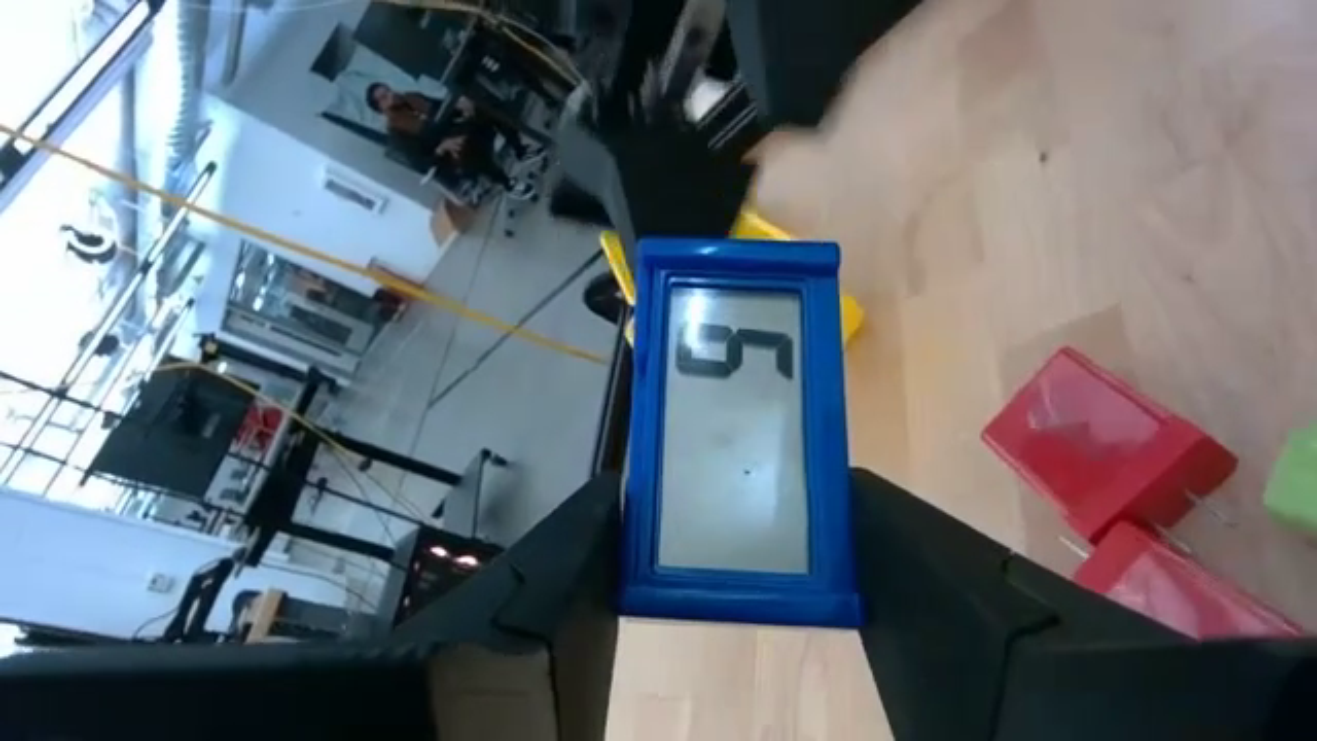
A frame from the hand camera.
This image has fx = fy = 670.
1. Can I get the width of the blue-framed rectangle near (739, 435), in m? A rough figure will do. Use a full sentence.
The real width of the blue-framed rectangle near (739, 435) is roughly 0.03 meters.
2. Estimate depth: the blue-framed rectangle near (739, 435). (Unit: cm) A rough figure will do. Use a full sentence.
Along the camera's viewing axis, the blue-framed rectangle near (739, 435) is 10 centimeters out.
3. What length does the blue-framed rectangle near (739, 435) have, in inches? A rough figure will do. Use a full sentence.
The estimate for the length of the blue-framed rectangle near (739, 435) is 2 inches.
